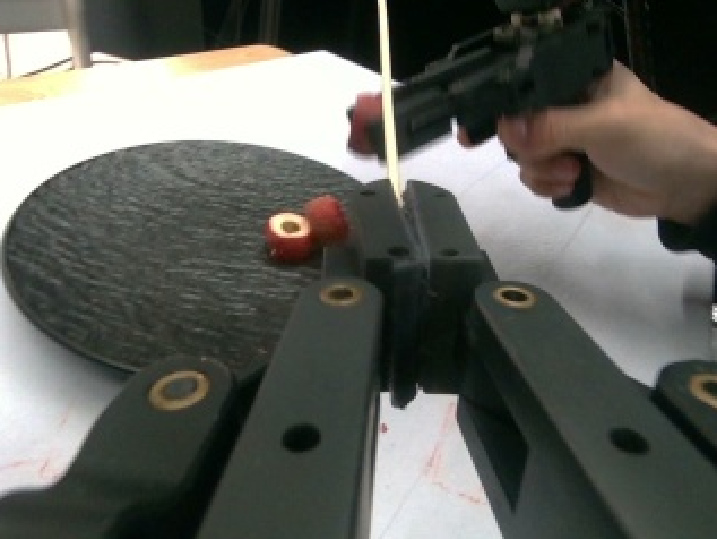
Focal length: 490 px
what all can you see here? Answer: a black gripper holding a thin stick, a dark round plate with small red pieces on it, a white table, and a hand holding a black device with a red piece at its tip.
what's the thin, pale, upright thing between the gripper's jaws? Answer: a wooden stick, like a skewer
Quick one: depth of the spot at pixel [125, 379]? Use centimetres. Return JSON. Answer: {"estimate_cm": 21.0}
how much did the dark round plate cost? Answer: can't tell from the photo
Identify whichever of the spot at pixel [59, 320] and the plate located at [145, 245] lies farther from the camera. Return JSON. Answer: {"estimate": "plate located at [145, 245]"}
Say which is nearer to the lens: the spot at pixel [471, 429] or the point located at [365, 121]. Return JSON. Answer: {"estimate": "spot at pixel [471, 429]"}
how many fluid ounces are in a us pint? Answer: there are 16 fluid ounces in a us pint.
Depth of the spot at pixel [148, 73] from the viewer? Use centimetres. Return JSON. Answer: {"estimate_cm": 48.3}
